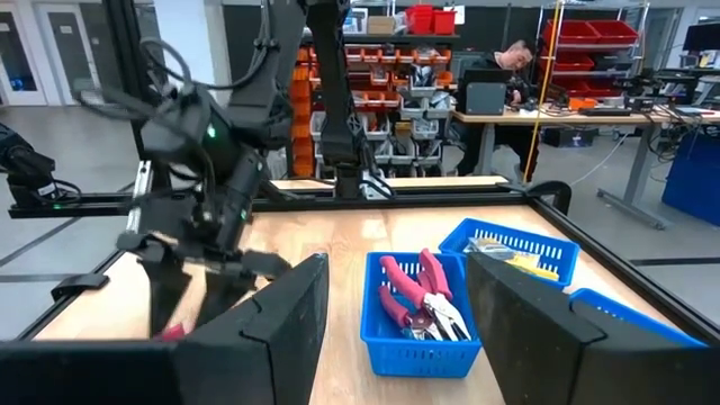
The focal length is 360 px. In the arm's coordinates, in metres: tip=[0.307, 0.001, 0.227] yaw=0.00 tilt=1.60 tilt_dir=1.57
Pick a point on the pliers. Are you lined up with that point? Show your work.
Pliers: at (429, 294)
Where the gripper would land if lowered vertically: below the image
Error right in the image ≈ 0.050 m
Error up in the image ≈ 0.225 m
Image right, in the arm's axes = (cos(yaw), sin(yaw)) = (cos(0.00), sin(0.00)) = (1.000, 0.000)
Image up, in the arm's axes = (-sin(yaw), cos(yaw)) = (0.000, 1.000)
Move = error right × image right + error up × image up = 0.050 × (1.000, 0.000) + 0.225 × (0.000, 1.000) = (0.050, 0.225) m
Goal = tip + move = (0.307, 0.001) + (0.050, 0.225) = (0.357, 0.226) m
Distance to move = √(0.050² + 0.225²) = 0.230 m
Lined up (within 0.02 m)? 0.230 ≥ 0.02, so no
